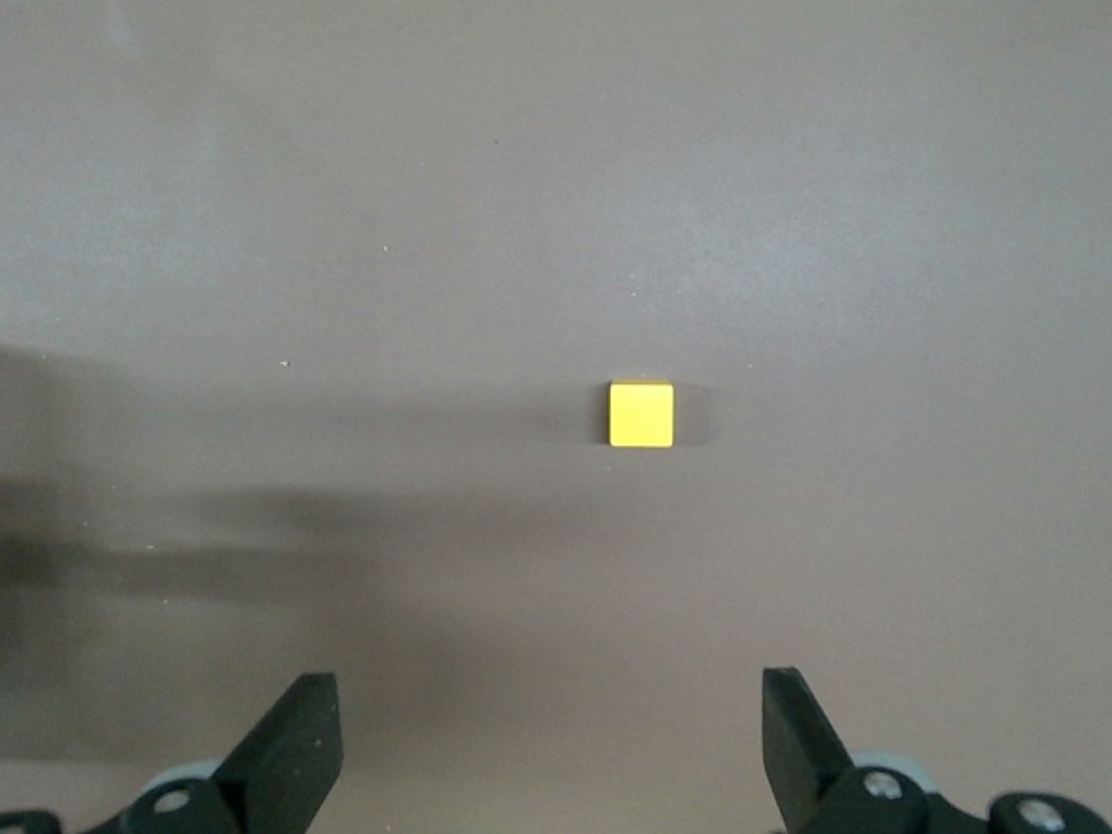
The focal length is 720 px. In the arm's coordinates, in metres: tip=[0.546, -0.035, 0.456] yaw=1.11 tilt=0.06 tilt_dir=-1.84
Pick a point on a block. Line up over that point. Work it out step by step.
Block: at (645, 417)
Spot straight below the gripper: (612, 428)
Offset right in the picture ≈ 0.027 m
Offset up in the picture ≈ 0.009 m
Picture right, in the arm's axes = (cos(yaw), sin(yaw)) = (cos(1.11), sin(1.11)) = (0.445, 0.896)
Picture up, in the arm's axes = (-sin(yaw), cos(yaw)) = (-0.896, 0.445)
Move = offset right · picture right + offset up · picture up = 0.027 · (0.445, 0.896) + 0.009 · (-0.896, 0.445) = (0.004, 0.028) m
Target = tip + move = (0.546, -0.035) + (0.004, 0.028) = (0.550, -0.007) m
Distance to move = √(0.004² + 0.028²) = 0.028 m
Lined up before moving (within 0.02 m)? 0.028 ≥ 0.02, so no
